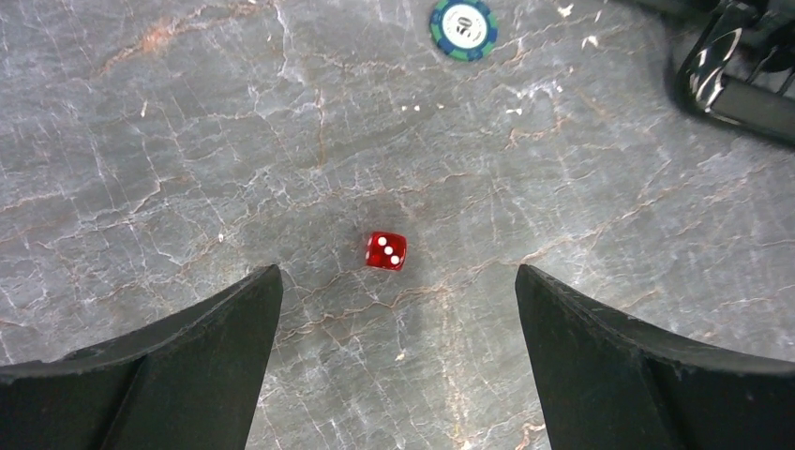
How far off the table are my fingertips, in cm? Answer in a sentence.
To bring its tips level with the table, the hand must descend 6.1 centimeters.
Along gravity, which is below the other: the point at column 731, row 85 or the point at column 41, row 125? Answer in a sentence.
The one that's lower is the point at column 41, row 125.
